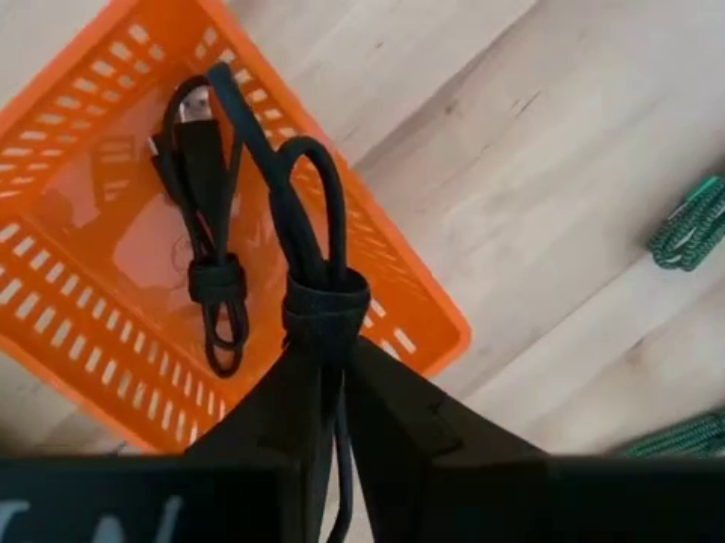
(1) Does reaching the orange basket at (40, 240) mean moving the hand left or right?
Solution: left
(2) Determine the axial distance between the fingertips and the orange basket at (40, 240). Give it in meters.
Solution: 0.080
